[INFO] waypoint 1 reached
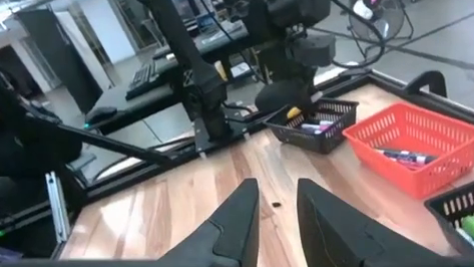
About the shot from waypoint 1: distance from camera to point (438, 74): 59.3 cm
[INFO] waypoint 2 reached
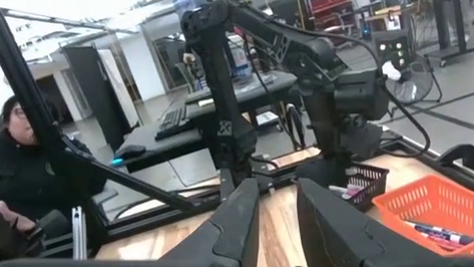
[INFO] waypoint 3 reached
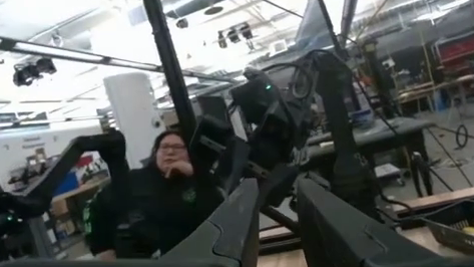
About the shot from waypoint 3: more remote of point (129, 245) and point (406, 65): point (406, 65)
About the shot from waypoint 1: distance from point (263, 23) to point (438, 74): 35.9 cm
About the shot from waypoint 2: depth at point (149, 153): 114.0 cm
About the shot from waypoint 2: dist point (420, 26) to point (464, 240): 453.1 cm
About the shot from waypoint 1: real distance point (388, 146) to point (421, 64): 262.7 cm
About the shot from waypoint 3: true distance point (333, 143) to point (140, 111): 347.5 cm
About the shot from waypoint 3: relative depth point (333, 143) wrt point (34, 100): -416.3 cm
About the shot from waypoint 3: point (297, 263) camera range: 70.4 cm
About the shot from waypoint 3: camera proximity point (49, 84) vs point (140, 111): point (140, 111)
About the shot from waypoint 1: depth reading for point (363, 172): 48.4 cm
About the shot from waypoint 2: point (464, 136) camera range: 243.7 cm
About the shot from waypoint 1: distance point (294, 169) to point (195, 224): 18.8 cm
